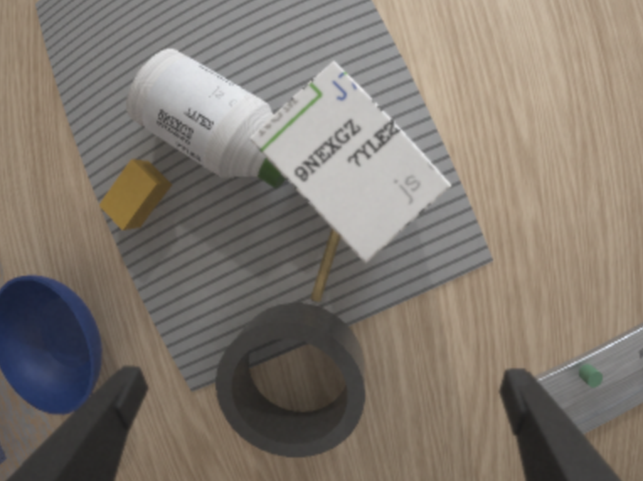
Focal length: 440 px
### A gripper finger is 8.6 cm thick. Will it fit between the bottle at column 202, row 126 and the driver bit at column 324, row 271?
No.

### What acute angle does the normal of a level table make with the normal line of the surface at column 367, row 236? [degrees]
0°.

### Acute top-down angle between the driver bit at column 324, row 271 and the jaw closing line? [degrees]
72°.

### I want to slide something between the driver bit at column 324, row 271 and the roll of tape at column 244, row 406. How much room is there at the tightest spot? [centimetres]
0.4 cm.

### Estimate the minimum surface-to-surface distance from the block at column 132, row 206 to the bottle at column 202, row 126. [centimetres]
2.3 cm.

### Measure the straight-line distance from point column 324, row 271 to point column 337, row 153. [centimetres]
15.8 cm.

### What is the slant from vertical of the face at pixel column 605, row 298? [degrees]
90°.

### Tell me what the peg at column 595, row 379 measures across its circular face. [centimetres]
1.3 cm.

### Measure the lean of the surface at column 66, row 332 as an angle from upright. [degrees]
90°.

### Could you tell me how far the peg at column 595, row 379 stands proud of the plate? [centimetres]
1.7 cm.

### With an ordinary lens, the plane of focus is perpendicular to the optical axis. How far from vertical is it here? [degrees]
82°.

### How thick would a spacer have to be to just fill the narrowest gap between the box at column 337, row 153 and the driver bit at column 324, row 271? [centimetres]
1.1 cm.

